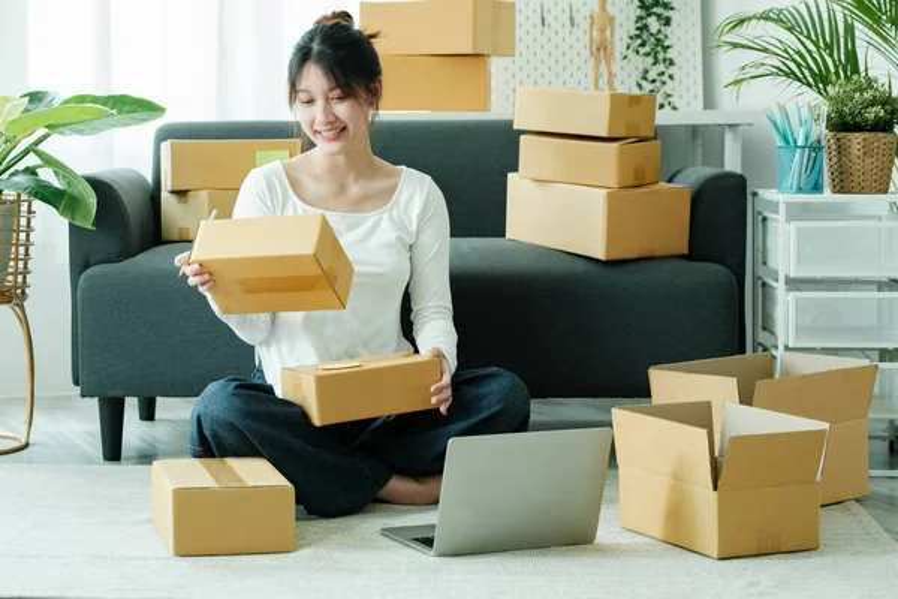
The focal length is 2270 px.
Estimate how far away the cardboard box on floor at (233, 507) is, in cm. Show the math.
Endpoints: (151, 506), (296, 506)
Real size ≈ 22.9 cm
Size in pixels = 296 − 151 = 145 px
Depth = focal length × real size / size in pixels = 2270 × 22.9 / 145 = 358.5 cm
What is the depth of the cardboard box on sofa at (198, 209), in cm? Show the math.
Endpoints: (160, 216), (231, 215)
Real size ≈ 17.0 cm
Size in pixels = √((231 − 160)² + (216 − 215)²) = 71 px
Depth = focal length × real size / size in pixels = 2270 × 17.0 / 71 = 543.5 cm
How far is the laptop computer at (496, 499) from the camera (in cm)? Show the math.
Endpoints: (381, 530), (600, 512)
Real size ≈ 34.4 cm
Size in pixels = √((600 − 381)² + (530 − 512)²) = 220 px
Depth = focal length × real size / size in pixels = 2270 × 34.4 / 220 = 354.9 cm
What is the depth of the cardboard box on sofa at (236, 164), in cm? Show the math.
Endpoints: (160, 154), (299, 153)
Real size ≈ 32.8 cm
Size in pixels = √((299 − 160)² + (154 − 153)²) = 139 px
Depth = focal length × real size / size in pixels = 2270 × 32.8 / 139 = 535.7 cm
